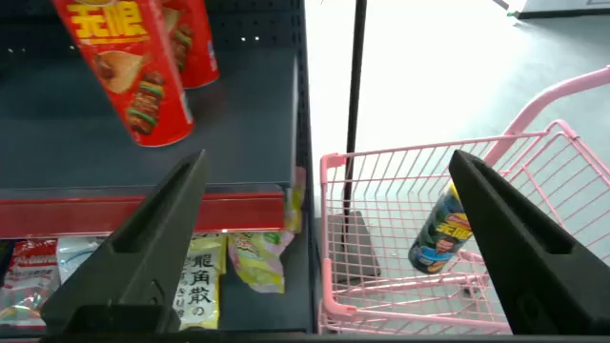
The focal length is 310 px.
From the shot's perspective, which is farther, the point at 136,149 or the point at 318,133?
the point at 318,133

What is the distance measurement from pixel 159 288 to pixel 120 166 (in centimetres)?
25.6

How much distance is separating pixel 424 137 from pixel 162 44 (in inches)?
65.75

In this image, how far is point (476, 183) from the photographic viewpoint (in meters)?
0.106

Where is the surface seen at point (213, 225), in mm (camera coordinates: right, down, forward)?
(-80, 46, 281)

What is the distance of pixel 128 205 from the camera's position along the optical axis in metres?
0.271

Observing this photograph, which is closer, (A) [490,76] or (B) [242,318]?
(B) [242,318]

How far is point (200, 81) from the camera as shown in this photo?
389mm

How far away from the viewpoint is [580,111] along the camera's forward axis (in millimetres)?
1813

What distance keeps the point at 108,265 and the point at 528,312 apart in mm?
105

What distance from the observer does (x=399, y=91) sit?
6.613ft

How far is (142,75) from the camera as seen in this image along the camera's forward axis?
260 mm

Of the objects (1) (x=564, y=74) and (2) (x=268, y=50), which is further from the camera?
(1) (x=564, y=74)

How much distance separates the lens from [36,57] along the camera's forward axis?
0.478 metres

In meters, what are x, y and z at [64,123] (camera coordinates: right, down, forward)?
(-0.273, -0.059, 0.357)

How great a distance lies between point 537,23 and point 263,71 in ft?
10.218

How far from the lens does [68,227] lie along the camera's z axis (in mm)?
280
